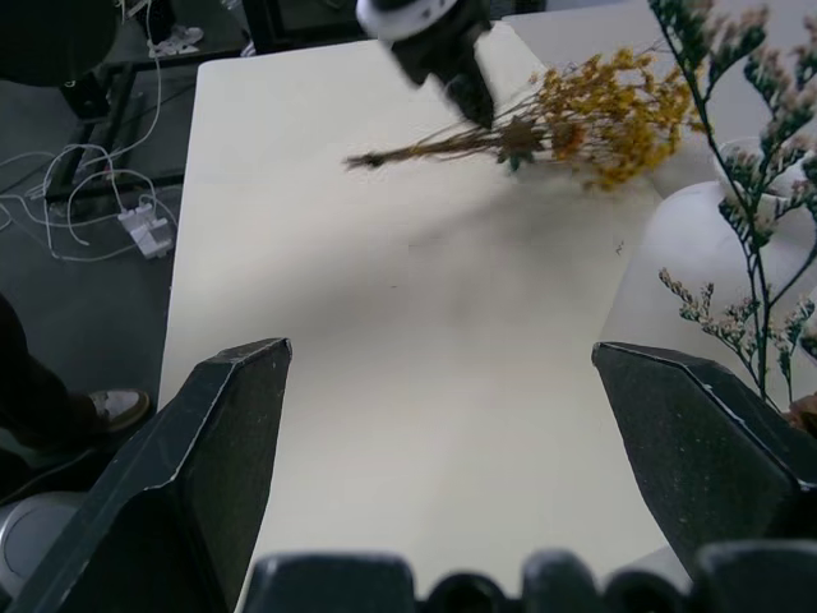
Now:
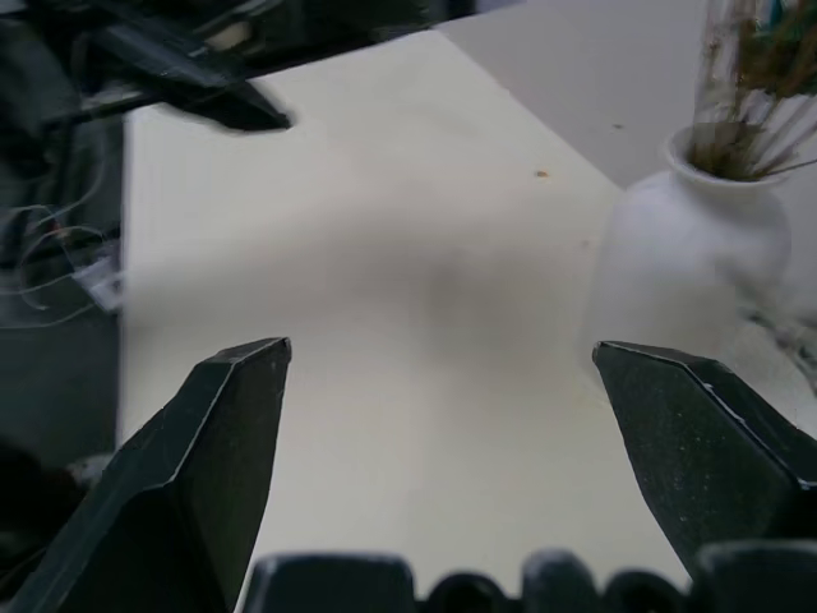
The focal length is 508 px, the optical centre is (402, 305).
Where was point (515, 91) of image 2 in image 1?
hidden
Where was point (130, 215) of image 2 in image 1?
[190, 161]
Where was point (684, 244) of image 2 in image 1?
[716, 252]
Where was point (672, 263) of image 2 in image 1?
[701, 269]
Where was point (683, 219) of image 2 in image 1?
[719, 228]
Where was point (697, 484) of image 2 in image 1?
on the gripper
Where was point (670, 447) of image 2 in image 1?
on the gripper
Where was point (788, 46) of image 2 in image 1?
out of view
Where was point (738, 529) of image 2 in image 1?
on the gripper
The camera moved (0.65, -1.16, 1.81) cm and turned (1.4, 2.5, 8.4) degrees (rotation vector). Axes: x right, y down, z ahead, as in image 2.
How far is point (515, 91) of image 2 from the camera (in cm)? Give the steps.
Match in image 1: hidden, so can't triangulate
Depth ≈ 53.9 cm
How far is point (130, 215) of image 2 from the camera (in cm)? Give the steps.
Match in image 1: (190, 161)
Lens distortion: small
Without the rotation = (190, 161) rotated by (-1.4, -2.5, -8.4) degrees = (147, 206)
Disparity in x = 147 − 130 = 17 px
Pixels from centre = 147 − 402 = -255 px
Depth = (focal length × move right − pixels from centre × move ahead) ÷ disparity = (508 × 0.65 − (-255) × 1.81) ÷ 17 = (330.2 − (-461.55)) ÷ 17 = 791.75 ÷ 17 = 46.6 cm
